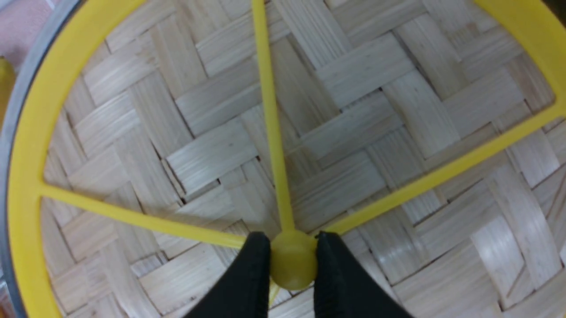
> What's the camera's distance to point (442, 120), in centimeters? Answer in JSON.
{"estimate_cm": 11.8}
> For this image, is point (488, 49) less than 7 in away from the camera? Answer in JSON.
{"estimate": true}
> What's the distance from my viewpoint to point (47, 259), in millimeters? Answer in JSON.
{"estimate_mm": 138}
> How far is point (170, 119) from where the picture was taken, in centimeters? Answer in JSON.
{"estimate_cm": 12.5}
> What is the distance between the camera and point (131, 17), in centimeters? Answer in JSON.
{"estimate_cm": 13.1}
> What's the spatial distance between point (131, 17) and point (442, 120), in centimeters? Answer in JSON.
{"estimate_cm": 10.4}
